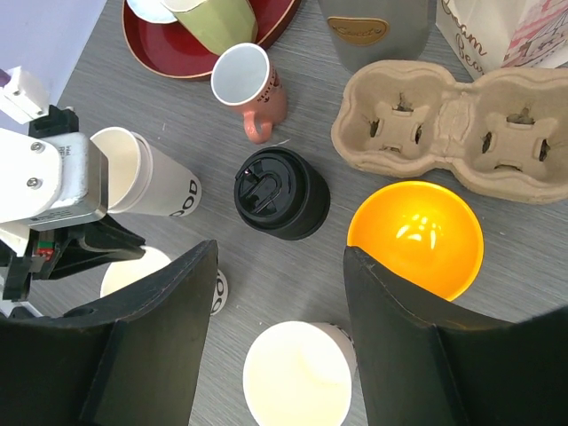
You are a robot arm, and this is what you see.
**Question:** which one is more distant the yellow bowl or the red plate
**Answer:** The red plate, I'd say.

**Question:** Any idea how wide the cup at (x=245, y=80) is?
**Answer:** 0.060m wide.

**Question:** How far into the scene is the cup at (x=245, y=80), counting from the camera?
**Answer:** It's about 0.407m away.

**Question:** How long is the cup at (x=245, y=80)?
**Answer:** Roughly 0.096m.

